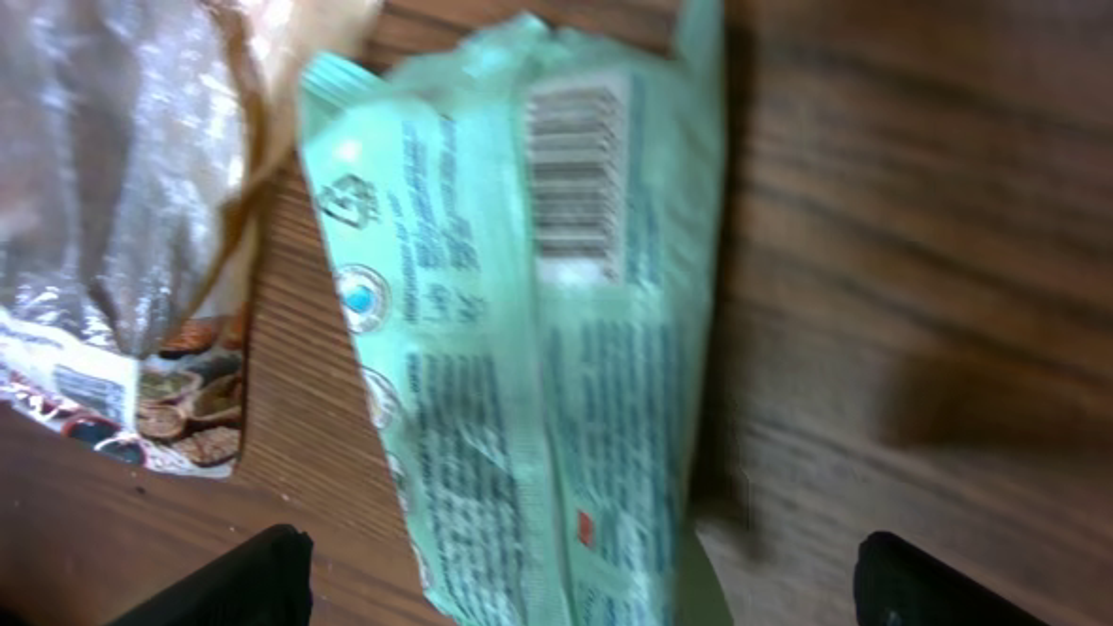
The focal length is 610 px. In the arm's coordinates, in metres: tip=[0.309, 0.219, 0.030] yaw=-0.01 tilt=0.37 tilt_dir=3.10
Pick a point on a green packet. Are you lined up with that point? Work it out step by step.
Green packet: at (514, 163)
Where the gripper would land: (614, 528)
Error right in the picture ≈ -0.020 m
Error up in the picture ≈ 0.057 m
Picture right, in the arm's axes = (cos(yaw), sin(yaw)) = (cos(-0.01), sin(-0.01)) = (1.000, -0.010)
Picture up, in the arm's axes = (-sin(yaw), cos(yaw)) = (0.010, 1.000)
Move = error right × picture right + error up × picture up = -0.020 × (1.000, -0.010) + 0.057 × (0.010, 1.000) = (-0.019, 0.057) m
Goal = tip + move = (0.309, 0.219) + (-0.019, 0.057) = (0.290, 0.276) m
Length of the move = √((-0.019)² + 0.057²) = 0.060 m
Lined up (within 0.02 m)? 0.060 ≥ 0.02, so no
